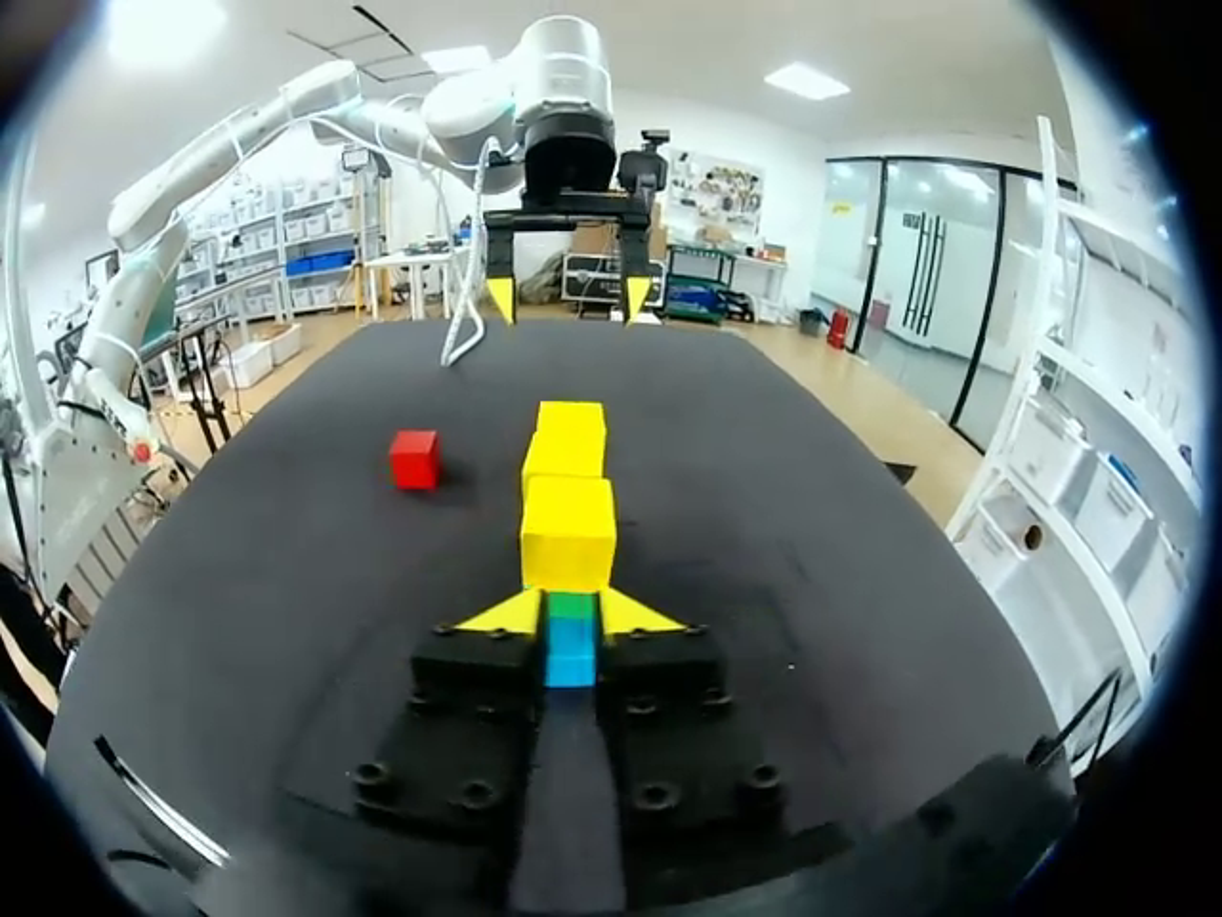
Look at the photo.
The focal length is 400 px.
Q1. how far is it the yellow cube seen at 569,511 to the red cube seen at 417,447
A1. about 17.8 cm

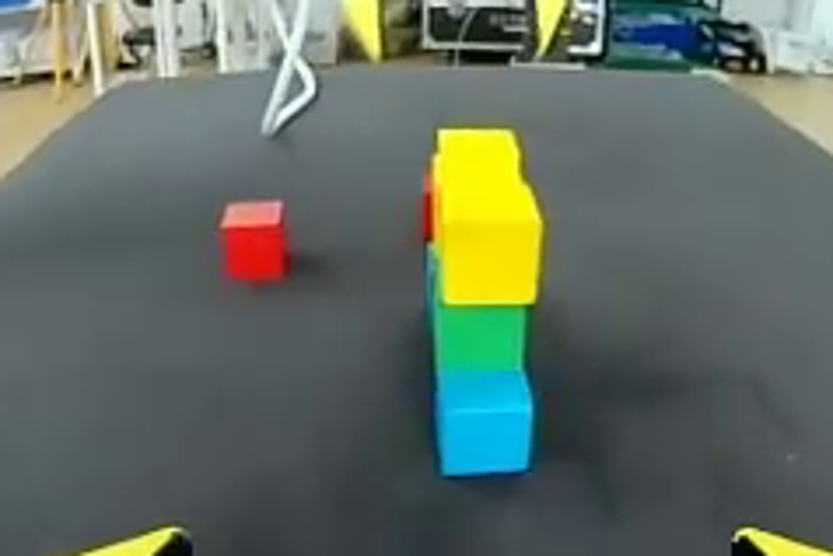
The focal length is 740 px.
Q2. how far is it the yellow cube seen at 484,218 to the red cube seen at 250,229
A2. about 17.6 cm

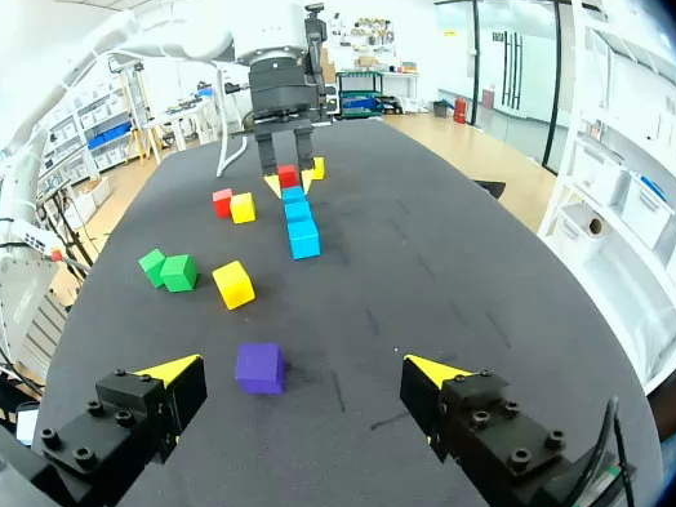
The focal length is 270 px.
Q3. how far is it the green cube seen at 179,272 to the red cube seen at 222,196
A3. about 16.0 cm

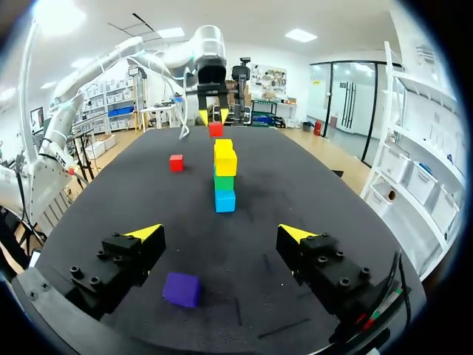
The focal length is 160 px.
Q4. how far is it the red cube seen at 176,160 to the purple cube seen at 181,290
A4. about 28.9 cm

